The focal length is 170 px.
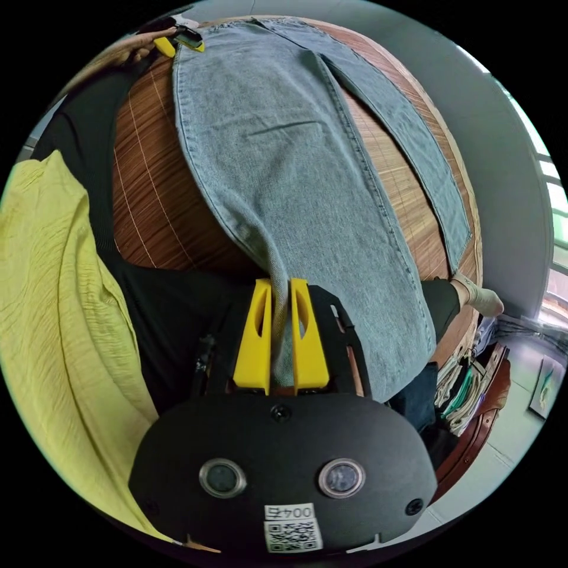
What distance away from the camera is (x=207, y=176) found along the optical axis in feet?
0.486

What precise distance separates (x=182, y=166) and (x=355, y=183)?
23.0 centimetres

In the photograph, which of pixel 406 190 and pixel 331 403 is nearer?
pixel 331 403

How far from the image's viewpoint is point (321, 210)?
7.44 inches

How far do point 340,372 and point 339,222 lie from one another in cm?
18.5

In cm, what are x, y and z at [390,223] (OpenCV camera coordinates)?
(15.7, -9.5, 20.9)

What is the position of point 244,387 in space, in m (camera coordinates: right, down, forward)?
(-0.017, 0.042, 0.060)

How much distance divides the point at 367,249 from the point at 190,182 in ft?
0.807

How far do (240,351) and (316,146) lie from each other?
0.800 ft

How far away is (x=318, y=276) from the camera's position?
0.193 m

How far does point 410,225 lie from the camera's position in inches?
10.04

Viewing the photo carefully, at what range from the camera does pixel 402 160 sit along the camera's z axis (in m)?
0.222

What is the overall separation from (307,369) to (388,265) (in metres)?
0.221

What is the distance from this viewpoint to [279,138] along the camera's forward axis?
0.157m

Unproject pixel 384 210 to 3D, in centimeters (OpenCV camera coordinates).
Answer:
(14.7, -11.3, 20.4)

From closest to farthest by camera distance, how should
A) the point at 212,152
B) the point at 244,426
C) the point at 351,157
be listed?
the point at 244,426 → the point at 212,152 → the point at 351,157

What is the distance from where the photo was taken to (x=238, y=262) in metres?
0.192

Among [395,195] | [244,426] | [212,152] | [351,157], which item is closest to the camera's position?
[244,426]

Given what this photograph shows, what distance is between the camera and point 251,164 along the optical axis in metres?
0.161

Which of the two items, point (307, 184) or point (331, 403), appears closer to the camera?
point (331, 403)

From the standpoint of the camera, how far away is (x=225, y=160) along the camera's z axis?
153 millimetres

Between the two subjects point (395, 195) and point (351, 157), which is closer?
point (351, 157)

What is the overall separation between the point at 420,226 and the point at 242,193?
35.0cm
